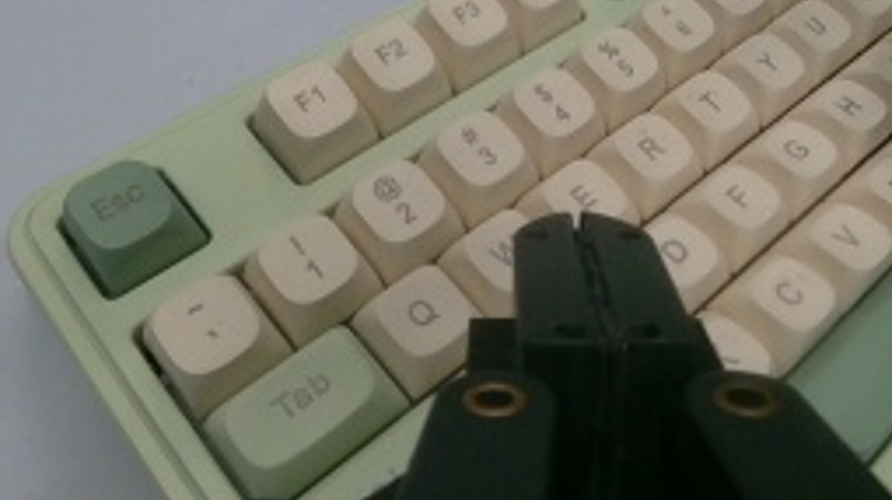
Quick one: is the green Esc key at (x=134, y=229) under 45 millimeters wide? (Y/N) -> Y
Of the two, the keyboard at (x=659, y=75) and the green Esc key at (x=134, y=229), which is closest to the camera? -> the green Esc key
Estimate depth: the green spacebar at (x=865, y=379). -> 129 millimeters
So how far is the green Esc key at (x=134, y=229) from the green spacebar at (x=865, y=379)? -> 125 millimeters
